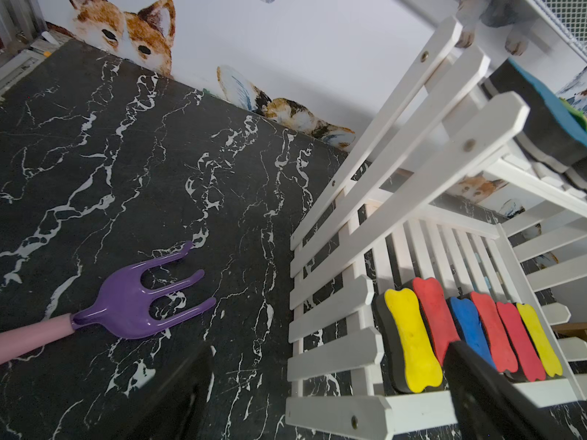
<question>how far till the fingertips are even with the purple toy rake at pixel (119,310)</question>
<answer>10.6 centimeters.</answer>
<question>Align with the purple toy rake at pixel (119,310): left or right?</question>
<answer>Left.</answer>
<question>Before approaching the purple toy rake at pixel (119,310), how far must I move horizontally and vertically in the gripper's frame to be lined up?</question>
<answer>Left 19.8 centimeters / down 9.2 centimeters.</answer>
